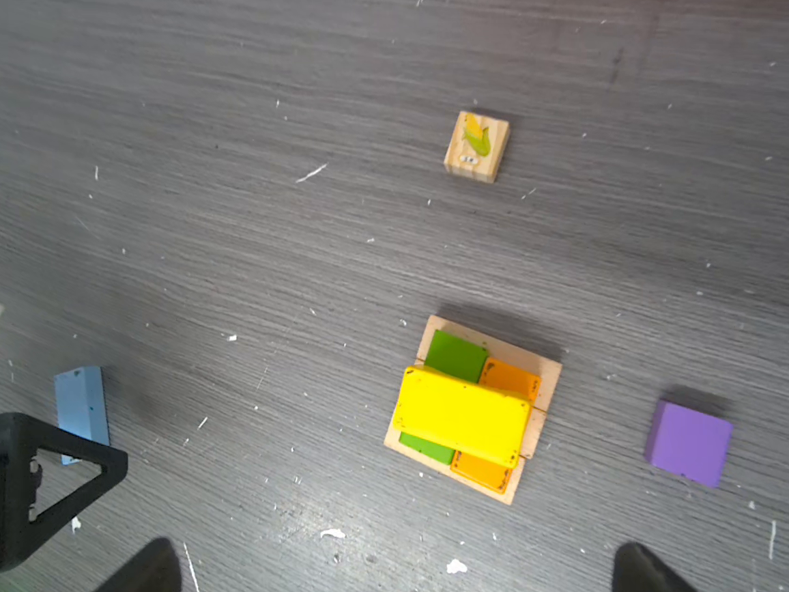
If the gripper traveled in a straight line from the camera to each object, which trip would be shorter, the light-blue brick at column 82, row 406 or the yellow brick at column 460, row 416?
the yellow brick
To nest the purple cube at column 686, row 442 onto the light-blue brick at column 82, row 406, which horizontal direction must the purple cube at column 686, row 442 move as the camera sees it: right or left?
left
If a plate must go to the right of both the light-blue brick at column 82, row 406 and the purple cube at column 686, row 442 in the image, which one must it go beside, the purple cube at column 686, row 442 or the light-blue brick at column 82, row 406?
the purple cube
